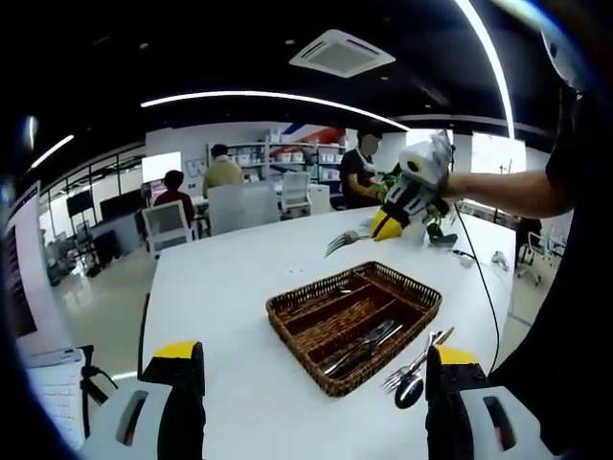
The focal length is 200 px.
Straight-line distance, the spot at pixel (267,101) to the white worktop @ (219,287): 484.1 cm.
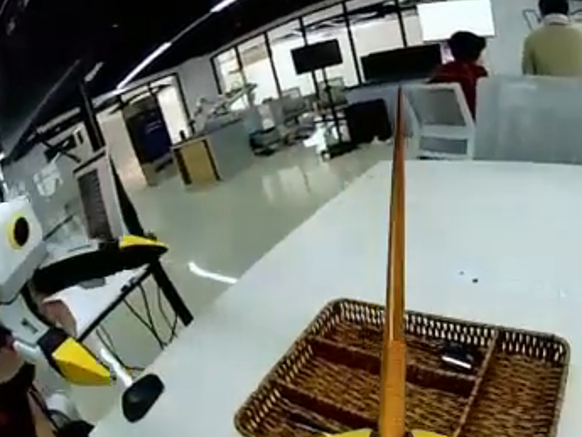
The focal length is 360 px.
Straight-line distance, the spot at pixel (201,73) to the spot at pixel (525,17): 566.8 cm.
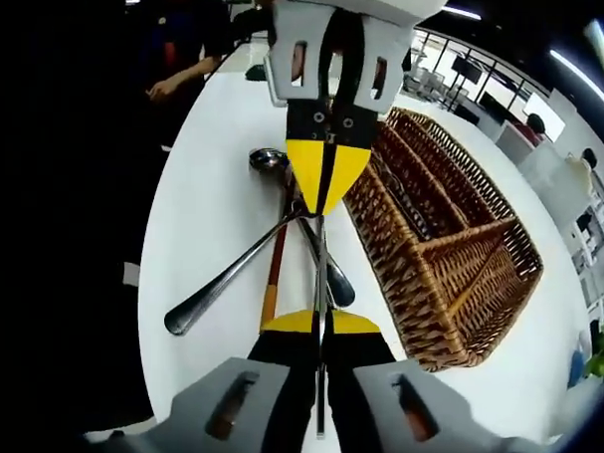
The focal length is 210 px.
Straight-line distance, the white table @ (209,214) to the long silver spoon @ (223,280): 6.4 cm.
